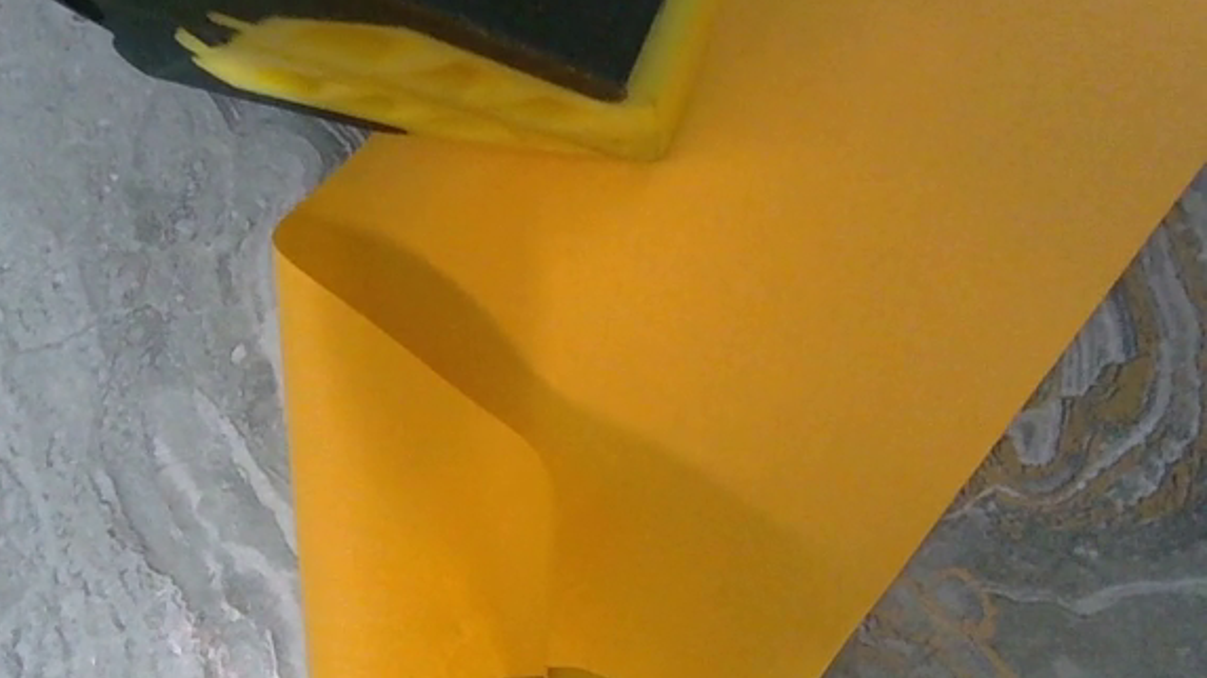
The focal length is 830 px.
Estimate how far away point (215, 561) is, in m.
0.125
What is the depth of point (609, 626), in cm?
10.4
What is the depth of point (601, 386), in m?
0.111
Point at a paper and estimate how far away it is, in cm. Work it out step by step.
Position in the image: (632, 424)
Endpoints: (282, 332), (1089, 309)
Apparent span = sqrt((1089 - 282)**2 + (332 - 309)**2) = 807 px
Actual span ~ 11.1 cm
Depth = focal length * actual span / apparent span = 830 * 11.1 / 807 = 11.4 cm
